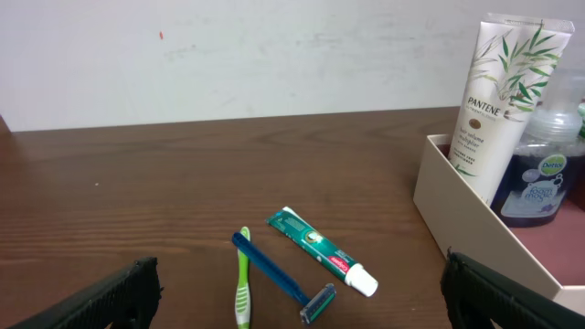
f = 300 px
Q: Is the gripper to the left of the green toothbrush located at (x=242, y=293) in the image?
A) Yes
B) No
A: B
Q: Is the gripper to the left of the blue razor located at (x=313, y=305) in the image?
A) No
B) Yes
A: B
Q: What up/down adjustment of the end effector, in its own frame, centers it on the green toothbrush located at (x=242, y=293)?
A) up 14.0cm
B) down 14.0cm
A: B
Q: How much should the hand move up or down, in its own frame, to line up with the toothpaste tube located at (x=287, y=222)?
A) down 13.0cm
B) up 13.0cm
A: A
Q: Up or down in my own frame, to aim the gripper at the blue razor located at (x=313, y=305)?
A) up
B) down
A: B
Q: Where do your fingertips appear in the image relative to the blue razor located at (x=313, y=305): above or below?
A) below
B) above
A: B
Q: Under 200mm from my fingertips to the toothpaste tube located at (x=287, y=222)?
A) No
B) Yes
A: A
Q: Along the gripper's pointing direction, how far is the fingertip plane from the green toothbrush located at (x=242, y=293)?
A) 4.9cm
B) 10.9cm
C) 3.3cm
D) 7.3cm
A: B
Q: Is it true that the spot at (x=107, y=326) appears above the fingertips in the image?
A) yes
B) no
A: B
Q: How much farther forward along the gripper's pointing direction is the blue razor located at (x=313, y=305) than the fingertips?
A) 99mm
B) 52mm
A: A
